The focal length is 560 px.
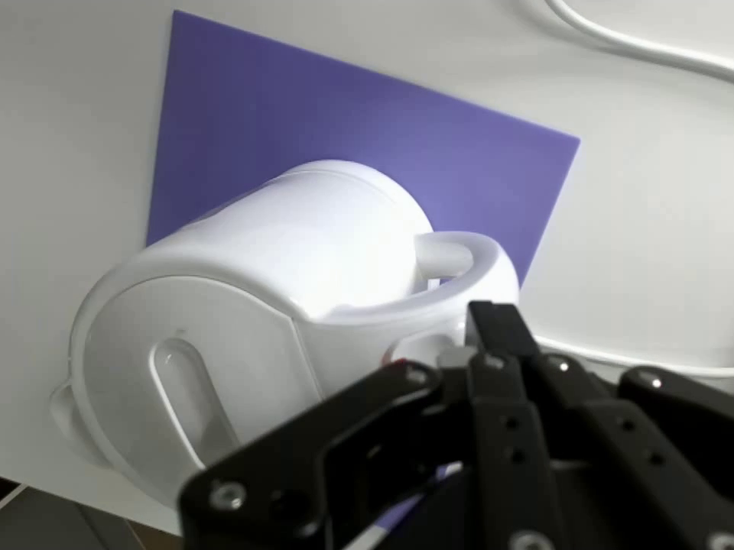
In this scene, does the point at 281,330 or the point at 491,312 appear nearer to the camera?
the point at 491,312

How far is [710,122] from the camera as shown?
301 millimetres

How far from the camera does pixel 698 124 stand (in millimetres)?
303

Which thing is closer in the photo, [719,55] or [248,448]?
[248,448]

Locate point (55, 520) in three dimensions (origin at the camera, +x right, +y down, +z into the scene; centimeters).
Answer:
(-79.6, 63.1, 147.5)

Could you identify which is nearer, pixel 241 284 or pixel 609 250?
pixel 241 284

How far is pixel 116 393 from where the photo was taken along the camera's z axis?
225 mm

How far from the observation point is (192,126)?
379mm

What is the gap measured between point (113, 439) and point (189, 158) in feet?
0.695

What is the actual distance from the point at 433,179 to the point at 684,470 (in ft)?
0.921

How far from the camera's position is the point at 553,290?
35.5 centimetres

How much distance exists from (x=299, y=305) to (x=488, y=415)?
0.110m

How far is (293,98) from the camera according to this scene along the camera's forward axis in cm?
35.6

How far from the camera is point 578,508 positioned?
0.085 m

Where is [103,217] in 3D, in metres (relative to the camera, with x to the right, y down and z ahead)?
(-0.193, -0.042, 0.422)

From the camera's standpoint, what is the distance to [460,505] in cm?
8.6

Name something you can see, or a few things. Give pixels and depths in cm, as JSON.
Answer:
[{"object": "kettle", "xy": [277, 282], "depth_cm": 19.9}]

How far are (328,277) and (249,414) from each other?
5.9 cm
